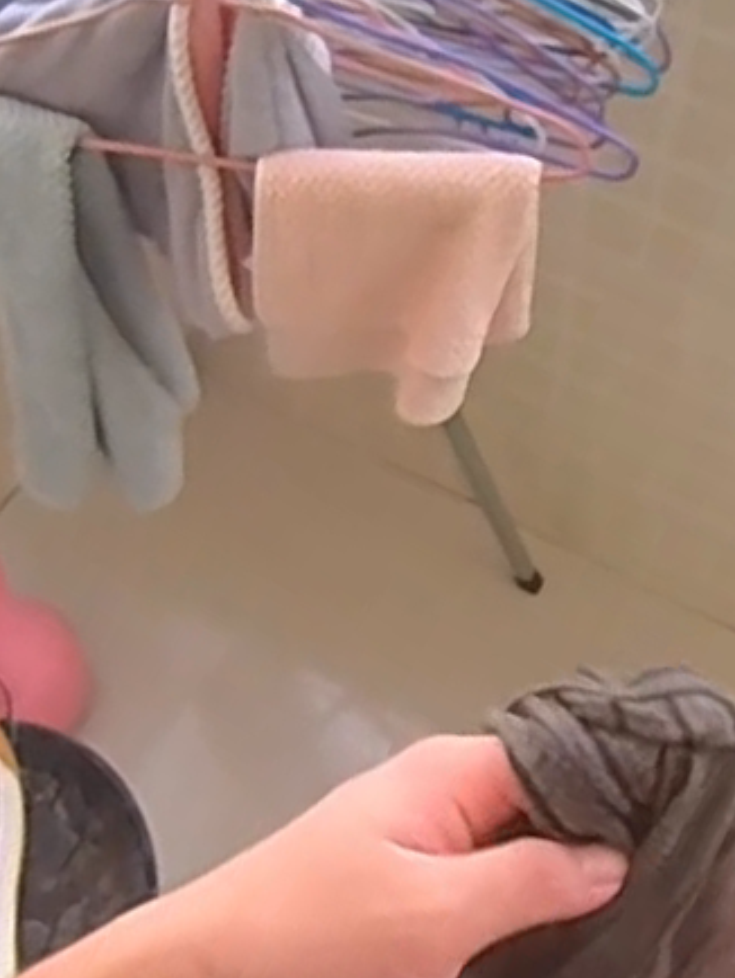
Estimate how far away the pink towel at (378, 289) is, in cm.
84.7
